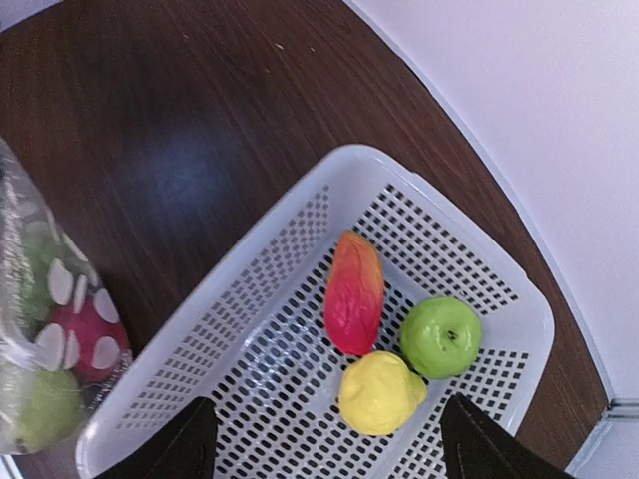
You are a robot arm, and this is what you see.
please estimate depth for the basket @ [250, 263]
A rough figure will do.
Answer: 9 in.
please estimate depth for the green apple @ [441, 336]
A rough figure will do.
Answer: 10 in.
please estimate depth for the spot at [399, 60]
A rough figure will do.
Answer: 19 in.
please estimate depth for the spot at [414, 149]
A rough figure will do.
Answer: 17 in.
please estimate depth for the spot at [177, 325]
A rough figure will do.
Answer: 8 in.
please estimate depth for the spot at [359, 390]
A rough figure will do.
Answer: 10 in.
